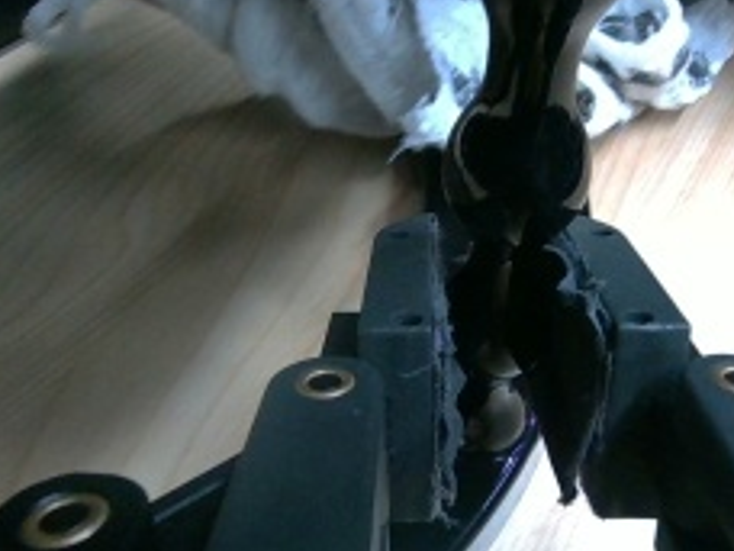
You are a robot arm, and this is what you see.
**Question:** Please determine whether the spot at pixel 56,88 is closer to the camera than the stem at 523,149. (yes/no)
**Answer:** no

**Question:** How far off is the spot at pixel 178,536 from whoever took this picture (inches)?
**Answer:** approximately 2.6 in

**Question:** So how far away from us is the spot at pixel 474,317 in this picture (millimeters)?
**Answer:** approximately 97 mm

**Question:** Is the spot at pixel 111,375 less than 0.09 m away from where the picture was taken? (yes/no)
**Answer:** no

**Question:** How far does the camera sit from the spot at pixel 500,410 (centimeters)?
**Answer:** approximately 10.1 cm

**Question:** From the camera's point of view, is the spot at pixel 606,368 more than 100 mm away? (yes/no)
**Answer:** no

